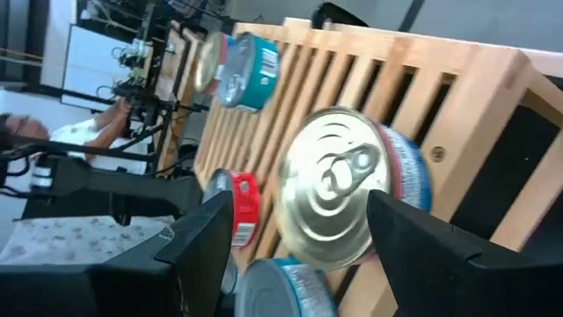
jaw tips to the red-labelled can @ (231, 180) forward along the gripper's pointing direction (millimeters): 159
L/R of the red-labelled can @ (231, 180) w.r.t. gripper: left
